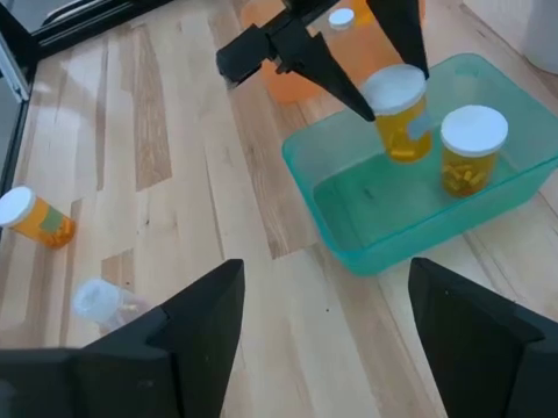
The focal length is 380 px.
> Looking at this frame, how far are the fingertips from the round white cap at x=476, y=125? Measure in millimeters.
227 mm.
